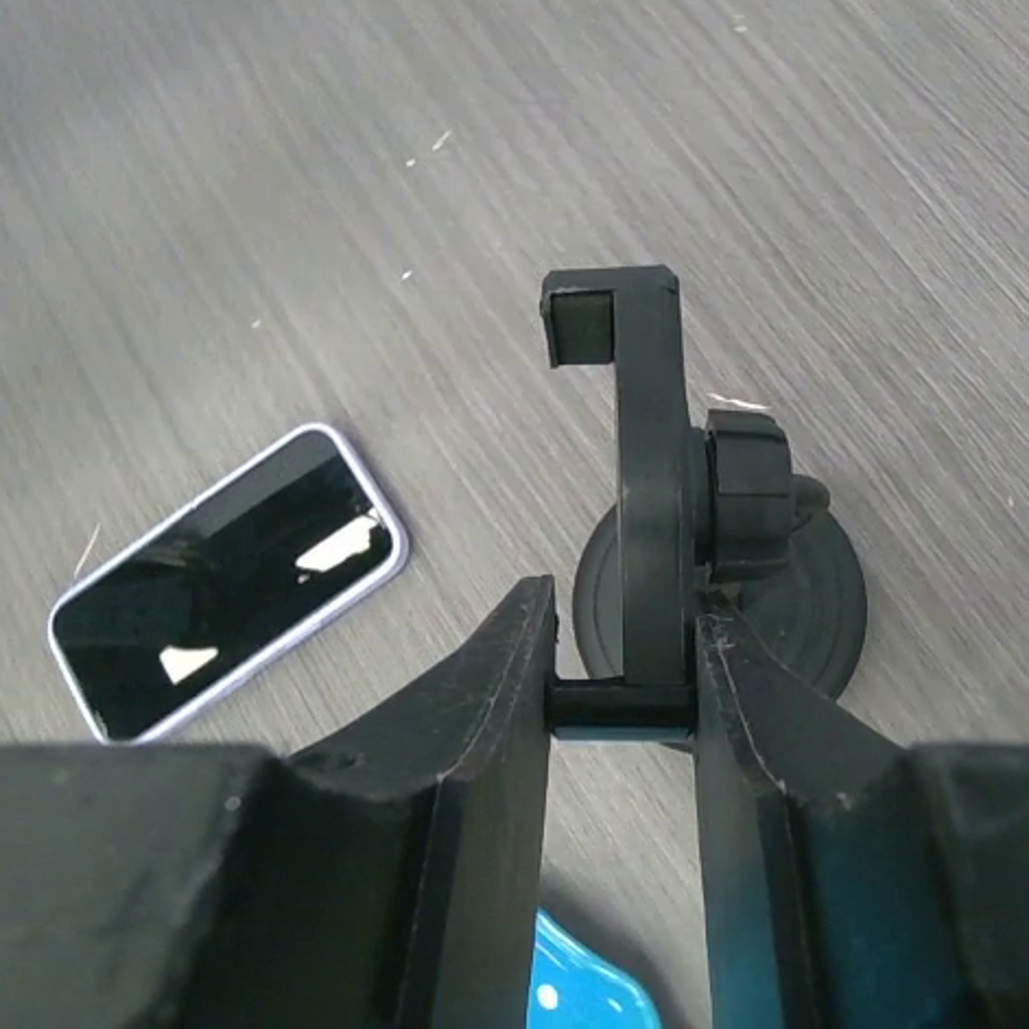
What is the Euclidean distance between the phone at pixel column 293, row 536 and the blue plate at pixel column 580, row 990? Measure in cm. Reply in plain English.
The distance from the phone at pixel column 293, row 536 to the blue plate at pixel column 580, row 990 is 20.7 cm.
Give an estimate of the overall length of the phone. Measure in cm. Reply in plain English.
In real life, the phone is about 15.2 cm long.
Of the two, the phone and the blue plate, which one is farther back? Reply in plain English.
Checking the phone against the blue plate, the farther from the camera turns out to be the phone.
